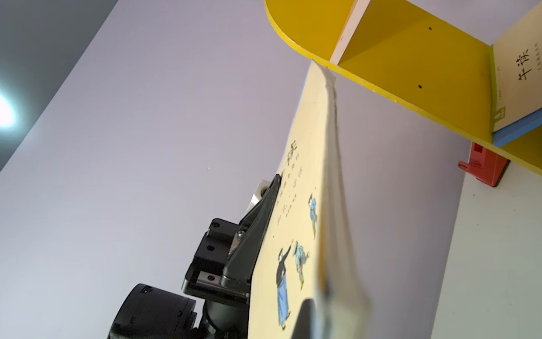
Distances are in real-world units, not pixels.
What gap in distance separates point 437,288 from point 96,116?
856mm

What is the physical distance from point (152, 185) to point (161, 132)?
4.46 inches

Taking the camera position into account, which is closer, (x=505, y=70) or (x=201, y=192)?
(x=505, y=70)

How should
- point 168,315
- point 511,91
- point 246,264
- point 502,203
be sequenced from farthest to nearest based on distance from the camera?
point 502,203
point 511,91
point 168,315
point 246,264

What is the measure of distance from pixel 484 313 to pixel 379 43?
17.99 inches

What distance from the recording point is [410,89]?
40.2 cm

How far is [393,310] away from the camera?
0.639 metres

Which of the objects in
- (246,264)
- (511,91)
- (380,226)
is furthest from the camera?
(380,226)

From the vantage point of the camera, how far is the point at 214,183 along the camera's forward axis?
698 millimetres

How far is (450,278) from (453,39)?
0.440 metres

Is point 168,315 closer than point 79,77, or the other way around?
point 168,315

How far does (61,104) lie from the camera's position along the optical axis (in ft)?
2.378

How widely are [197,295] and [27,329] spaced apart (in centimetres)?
56.6

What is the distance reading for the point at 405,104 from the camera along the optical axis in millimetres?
399

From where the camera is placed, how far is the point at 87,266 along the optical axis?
0.668 m

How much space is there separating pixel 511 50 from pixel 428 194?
37.1cm

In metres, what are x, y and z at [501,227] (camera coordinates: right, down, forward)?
(0.417, 0.099, 0.477)

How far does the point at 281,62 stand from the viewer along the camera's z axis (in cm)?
75.3

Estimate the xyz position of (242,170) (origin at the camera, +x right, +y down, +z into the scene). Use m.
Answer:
(-0.060, -0.001, 0.704)

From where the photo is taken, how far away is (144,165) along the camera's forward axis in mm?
704

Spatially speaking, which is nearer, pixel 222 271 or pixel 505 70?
pixel 222 271

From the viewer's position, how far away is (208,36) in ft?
2.497

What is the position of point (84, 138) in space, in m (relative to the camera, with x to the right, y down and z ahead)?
(-0.398, -0.067, 0.712)
